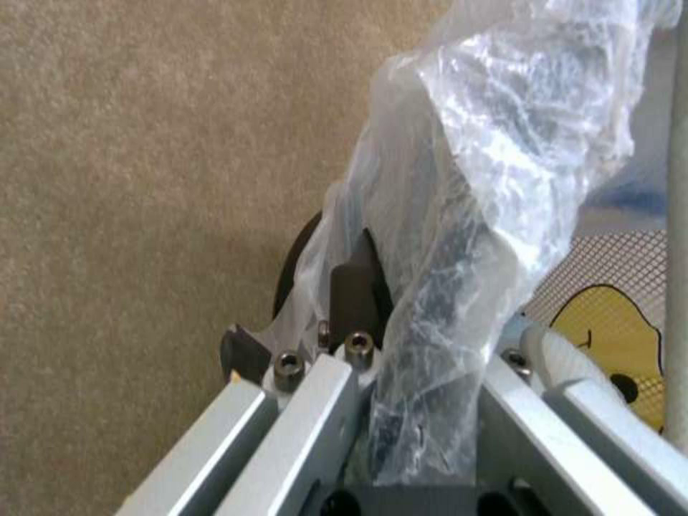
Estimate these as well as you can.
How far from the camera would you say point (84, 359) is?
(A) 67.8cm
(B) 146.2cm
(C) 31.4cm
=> (C) 31.4cm
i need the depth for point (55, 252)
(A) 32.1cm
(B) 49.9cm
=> (A) 32.1cm
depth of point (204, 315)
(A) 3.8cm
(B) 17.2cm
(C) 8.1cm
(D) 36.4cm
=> (D) 36.4cm
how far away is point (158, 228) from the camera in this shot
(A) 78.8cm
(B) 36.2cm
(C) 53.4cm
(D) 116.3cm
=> (B) 36.2cm
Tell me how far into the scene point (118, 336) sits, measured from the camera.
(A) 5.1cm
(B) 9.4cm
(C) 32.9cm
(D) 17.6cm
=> (C) 32.9cm
